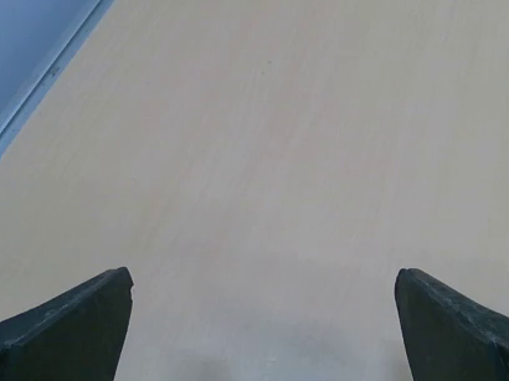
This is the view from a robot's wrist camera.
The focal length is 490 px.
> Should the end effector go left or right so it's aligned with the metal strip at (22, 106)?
Left, that's it.
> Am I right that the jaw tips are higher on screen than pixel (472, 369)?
Yes.
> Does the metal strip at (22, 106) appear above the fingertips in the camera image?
Yes.
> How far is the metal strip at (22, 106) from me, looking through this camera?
About 12.1 in.
